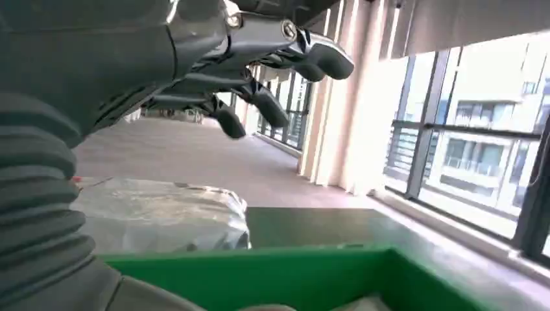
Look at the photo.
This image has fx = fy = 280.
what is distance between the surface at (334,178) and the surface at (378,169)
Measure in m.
approximately 0.39 m

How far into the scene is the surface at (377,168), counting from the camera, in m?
approximately 2.33 m

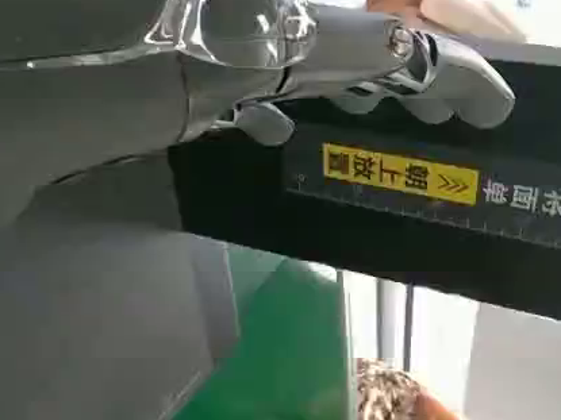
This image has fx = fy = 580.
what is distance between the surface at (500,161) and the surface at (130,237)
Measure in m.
approximately 0.24 m

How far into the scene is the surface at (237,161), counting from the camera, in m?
approximately 0.39 m

